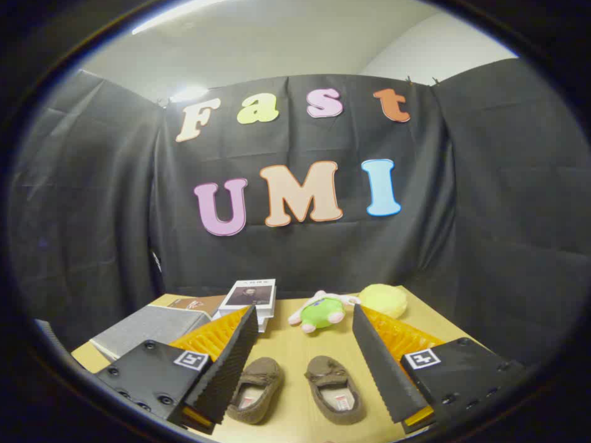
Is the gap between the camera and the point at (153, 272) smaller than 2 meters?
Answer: Yes.
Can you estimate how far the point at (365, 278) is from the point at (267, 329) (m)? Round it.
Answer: Around 0.56 meters.
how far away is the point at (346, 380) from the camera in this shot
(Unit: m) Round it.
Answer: Around 0.26 meters.
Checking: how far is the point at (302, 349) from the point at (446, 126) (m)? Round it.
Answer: Around 1.34 meters.
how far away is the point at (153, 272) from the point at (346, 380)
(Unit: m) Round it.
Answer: Around 1.13 meters.
